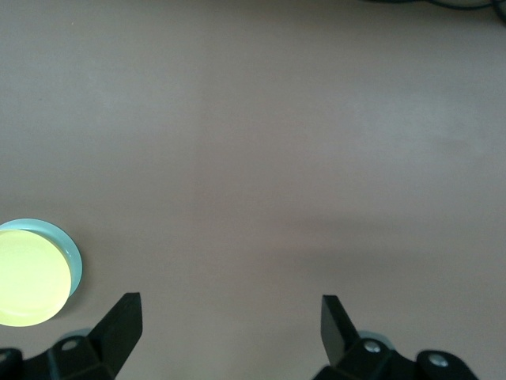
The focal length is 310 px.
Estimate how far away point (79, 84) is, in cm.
53.8
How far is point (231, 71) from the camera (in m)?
0.555
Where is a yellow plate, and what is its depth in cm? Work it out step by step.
Pixel: (35, 280)
Edges: (35, 233), (35, 324)
Apparent span = 324 − 233 = 91 px
Real span ≈ 17.1 cm
Distance from the camera = focal length × real span / apparent span = 310 × 17.1 / 91 = 58.3 cm
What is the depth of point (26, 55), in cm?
52.5
